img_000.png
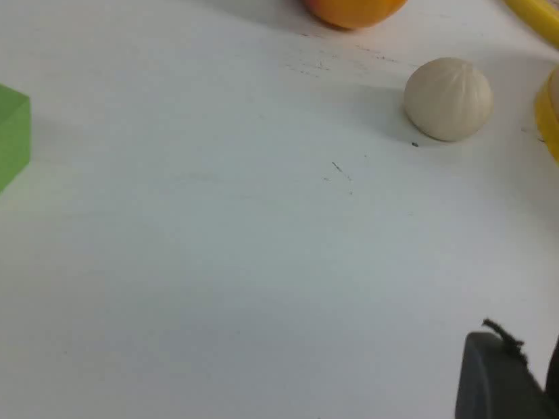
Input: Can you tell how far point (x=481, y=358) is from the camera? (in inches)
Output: 4.0 in
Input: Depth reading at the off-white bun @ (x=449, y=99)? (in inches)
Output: 13.3 in
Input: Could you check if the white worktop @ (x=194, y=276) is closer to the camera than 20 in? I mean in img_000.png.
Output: Yes
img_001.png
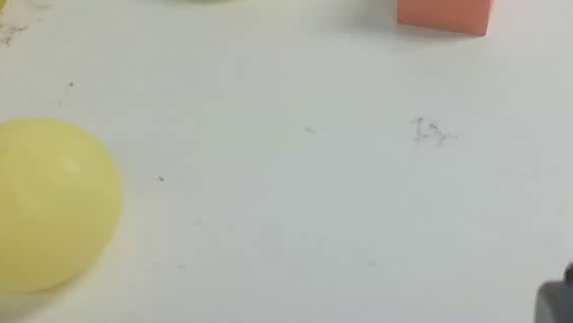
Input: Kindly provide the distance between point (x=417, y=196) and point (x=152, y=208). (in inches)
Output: 3.3 in
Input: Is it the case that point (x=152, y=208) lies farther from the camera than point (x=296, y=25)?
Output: No
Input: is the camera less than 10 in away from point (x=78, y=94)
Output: No
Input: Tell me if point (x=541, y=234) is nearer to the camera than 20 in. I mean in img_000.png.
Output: Yes
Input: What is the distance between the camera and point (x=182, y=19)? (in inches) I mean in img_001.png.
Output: 14.1 in
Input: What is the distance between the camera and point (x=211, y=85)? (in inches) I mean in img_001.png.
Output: 13.0 in
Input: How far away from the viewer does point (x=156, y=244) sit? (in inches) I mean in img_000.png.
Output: 9.6 in
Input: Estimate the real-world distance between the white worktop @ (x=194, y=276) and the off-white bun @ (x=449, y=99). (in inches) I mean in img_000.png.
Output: 7.2 in
